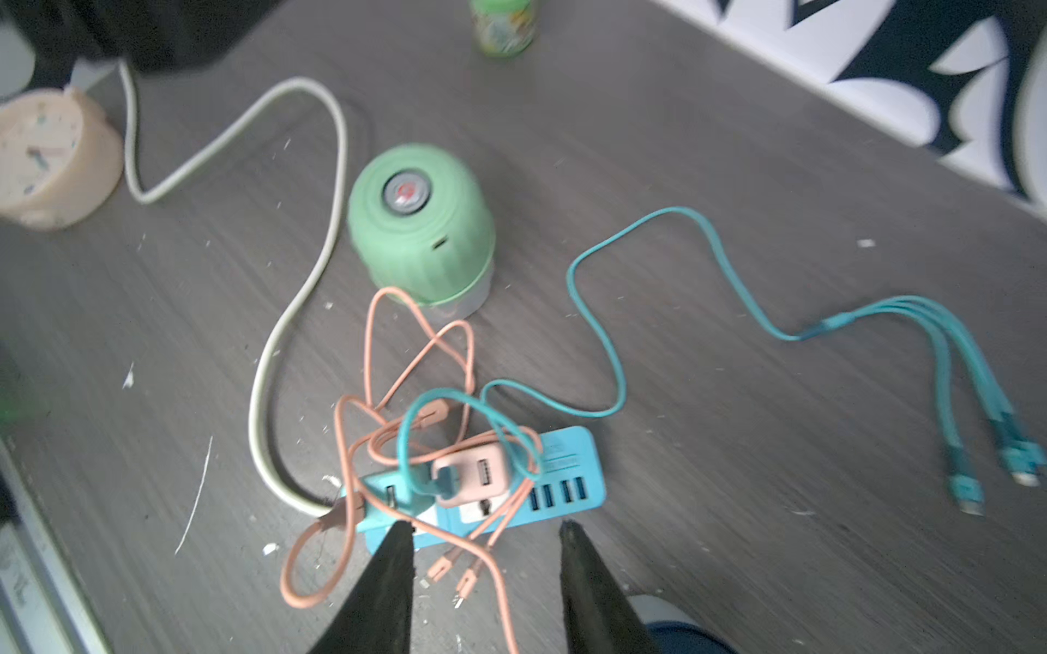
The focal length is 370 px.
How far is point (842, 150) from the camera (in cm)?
32.6
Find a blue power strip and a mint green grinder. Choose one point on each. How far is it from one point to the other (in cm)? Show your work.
Blue power strip: at (569, 491), depth ~ 23.7 cm
Mint green grinder: at (420, 214), depth ~ 20.4 cm
Difference in the image plane ~ 18.1 cm
Depth difference = 23.7 - 20.4 = 3.3 cm
Straight-line distance = sqrt(difference in the image plane**2 + depth difference**2) = sqrt(18.1**2 + 3.3**2) = 18.4 cm
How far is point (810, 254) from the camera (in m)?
0.301
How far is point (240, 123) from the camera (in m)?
0.375
